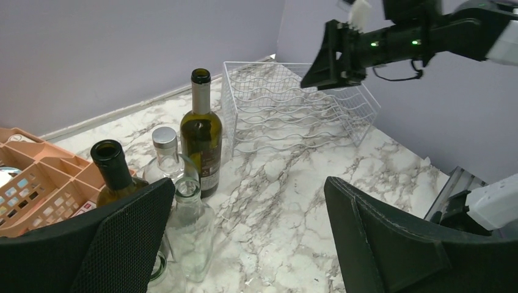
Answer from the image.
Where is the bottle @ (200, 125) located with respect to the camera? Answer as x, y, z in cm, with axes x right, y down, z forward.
-10.1, -4.0, 43.9

